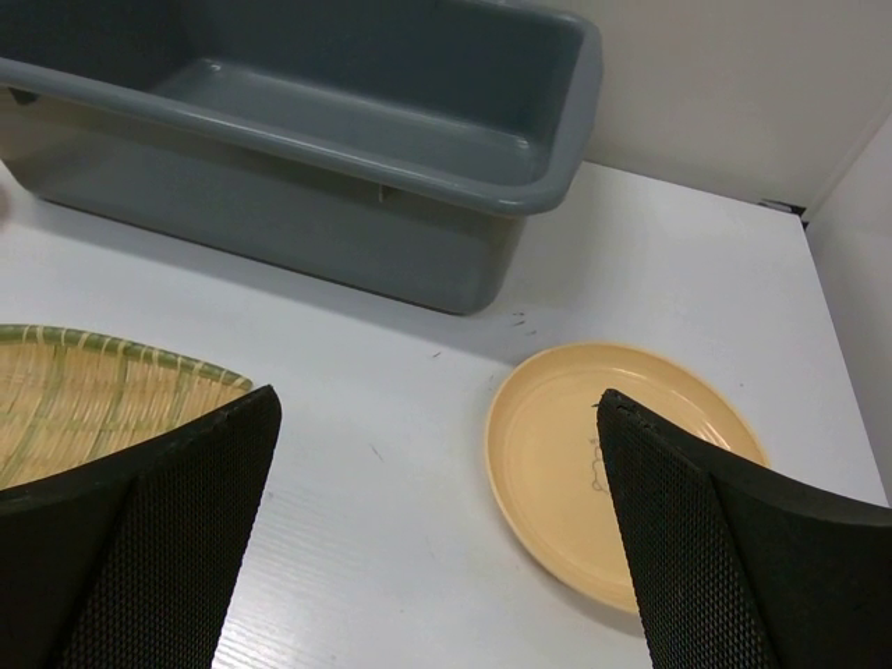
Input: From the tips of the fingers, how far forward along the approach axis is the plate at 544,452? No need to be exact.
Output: 4 inches
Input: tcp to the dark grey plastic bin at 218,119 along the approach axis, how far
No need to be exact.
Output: 10 inches
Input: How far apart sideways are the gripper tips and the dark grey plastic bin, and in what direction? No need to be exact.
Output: Left by 6 inches
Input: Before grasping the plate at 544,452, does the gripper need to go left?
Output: No
